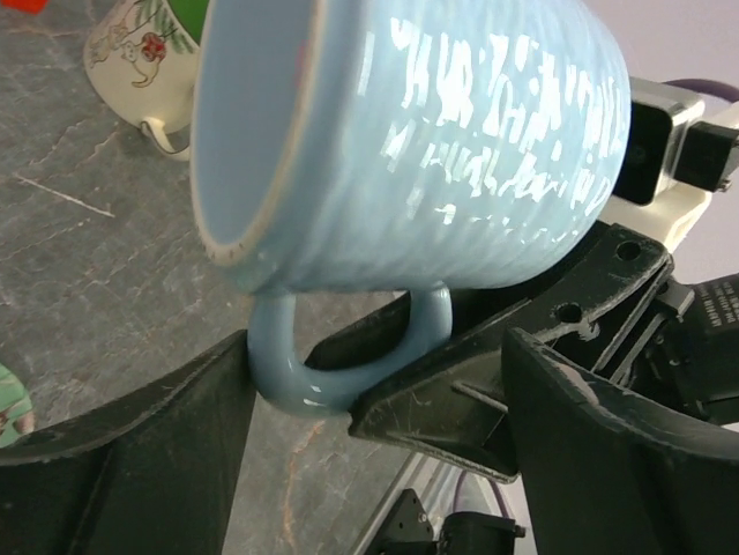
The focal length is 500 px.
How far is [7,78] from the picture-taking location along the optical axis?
361 mm

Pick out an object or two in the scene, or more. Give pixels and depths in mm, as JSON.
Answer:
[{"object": "floral mug", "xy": [125, 53], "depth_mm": 388}, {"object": "handle", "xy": [318, 386], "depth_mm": 136}]

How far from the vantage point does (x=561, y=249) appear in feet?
0.42

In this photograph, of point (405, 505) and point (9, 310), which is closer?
point (9, 310)

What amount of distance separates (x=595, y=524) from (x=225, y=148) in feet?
0.34

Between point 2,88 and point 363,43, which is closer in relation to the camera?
point 363,43

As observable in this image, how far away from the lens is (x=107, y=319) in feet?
1.20

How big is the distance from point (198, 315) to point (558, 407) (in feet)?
1.24

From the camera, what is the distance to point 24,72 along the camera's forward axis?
0.37 m

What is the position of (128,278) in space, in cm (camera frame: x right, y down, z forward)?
(-18.4, 0.0, 38.8)

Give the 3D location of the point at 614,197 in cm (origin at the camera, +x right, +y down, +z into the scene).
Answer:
(10.4, -3.4, 20.8)

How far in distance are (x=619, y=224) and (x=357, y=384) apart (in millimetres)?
114

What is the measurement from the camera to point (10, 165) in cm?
34.4

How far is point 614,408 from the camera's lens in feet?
0.28

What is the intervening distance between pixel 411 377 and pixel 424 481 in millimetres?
527

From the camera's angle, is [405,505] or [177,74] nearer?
[177,74]

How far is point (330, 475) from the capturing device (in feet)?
1.63

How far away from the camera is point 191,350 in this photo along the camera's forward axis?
41.3 centimetres
